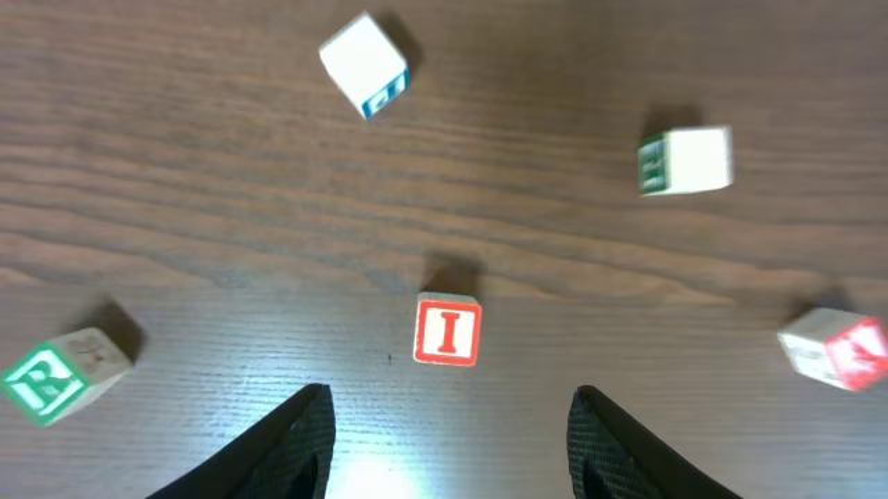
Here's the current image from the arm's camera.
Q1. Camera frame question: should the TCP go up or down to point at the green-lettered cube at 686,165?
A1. up

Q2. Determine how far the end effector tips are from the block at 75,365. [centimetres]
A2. 20.2

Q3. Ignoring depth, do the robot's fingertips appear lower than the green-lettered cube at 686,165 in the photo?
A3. yes

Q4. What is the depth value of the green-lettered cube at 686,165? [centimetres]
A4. 21.8

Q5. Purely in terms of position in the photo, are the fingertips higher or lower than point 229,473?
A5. higher

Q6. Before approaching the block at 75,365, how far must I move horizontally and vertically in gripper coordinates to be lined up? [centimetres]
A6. left: 16.9, down: 6.5

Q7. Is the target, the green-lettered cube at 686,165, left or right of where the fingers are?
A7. right

